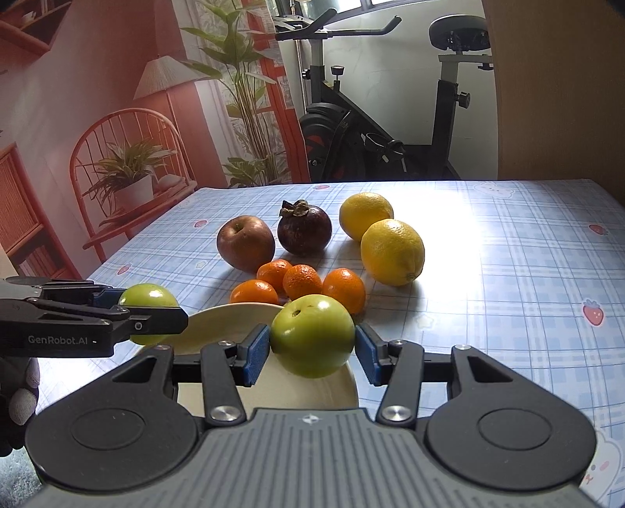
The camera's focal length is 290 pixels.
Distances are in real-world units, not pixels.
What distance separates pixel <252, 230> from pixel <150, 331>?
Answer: The distance is about 16.5 centimetres.
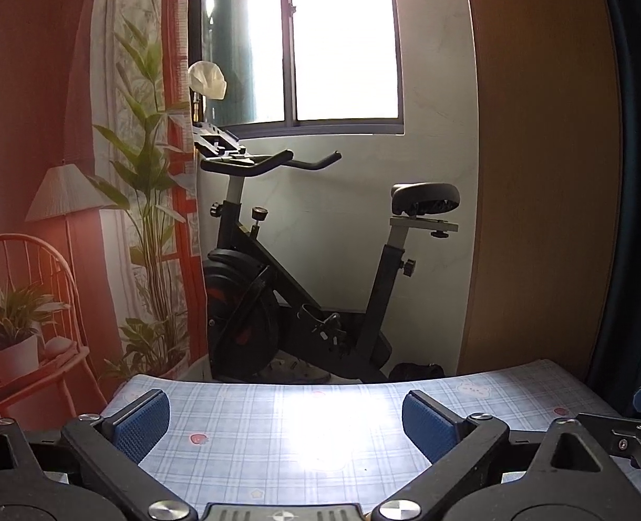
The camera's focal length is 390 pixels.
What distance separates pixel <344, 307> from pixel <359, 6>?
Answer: The distance is about 132.8 centimetres.
